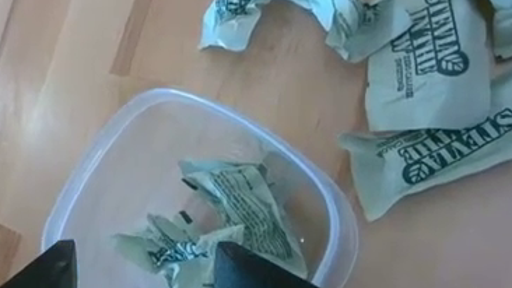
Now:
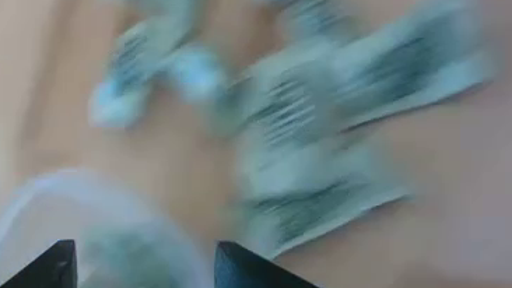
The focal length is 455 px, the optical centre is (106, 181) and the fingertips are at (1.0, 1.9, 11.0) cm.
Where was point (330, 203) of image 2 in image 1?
[481, 140]
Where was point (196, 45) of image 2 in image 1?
out of view
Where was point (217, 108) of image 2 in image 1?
[348, 32]
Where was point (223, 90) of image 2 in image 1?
[357, 11]
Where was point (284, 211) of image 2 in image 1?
[419, 148]
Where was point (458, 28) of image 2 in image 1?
out of view
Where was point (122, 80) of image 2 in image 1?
[233, 2]
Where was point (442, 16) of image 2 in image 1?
out of view
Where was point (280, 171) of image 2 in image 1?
[419, 102]
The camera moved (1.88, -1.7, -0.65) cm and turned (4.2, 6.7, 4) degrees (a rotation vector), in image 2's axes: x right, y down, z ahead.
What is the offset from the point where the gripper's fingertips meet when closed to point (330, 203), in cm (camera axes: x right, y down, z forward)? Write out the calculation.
In image 1: (481, 140)
Lens distortion: small
Corrected for the turn = (481, 140) rotated by (-4.2, -6.7, -4) degrees = (395, 153)
Shift in x = 395 − 330 = 65 px
Pixels from centre = 395 − 106 = 289 px
Depth = (focal length × move right − pixels from centre × move ahead) ÷ shift = (455 × 1.88 − 289 × (-0.65)) ÷ 65 = (855.4 − (-187.85)) ÷ 65 = 1043.25 ÷ 65 = 16.1 cm
Right of the camera = (x − centre x) × depth ÷ focal length = (330 − 106) × 16.1 ÷ 455 = 7.9 cm
Down from the camera = (y − centre y) × depth ÷ focal length = (203 − 181) × 16.1 ÷ 455 = 0.8 cm
Offset = (right, down, depth) − fingertips = (7.9, 0.8, 16.1) − (1.0, 1.9, 11.0) = (6.9, -1.1, 5.1) cm
Between the fingers? no
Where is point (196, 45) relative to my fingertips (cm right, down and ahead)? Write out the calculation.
In image 1: out of view, so can't triangulate
Depth by eye ≈ 19.0 cm
Right of the camera = (x − centre x) × depth ÷ focal length = (196 − 106) × 19.0 ÷ 455 = 3.8 cm
Down from the camera = (y − centre y) × depth ÷ focal length = (45 − 181) × 19.0 ÷ 455 = -5.7 cm
Offset = (right, down, depth) − fingertips = (3.8, -5.7, 19.0) − (1.0, 1.9, 11.0) = (2.8, -7.6, 8.0) cm
Between the fingers? no
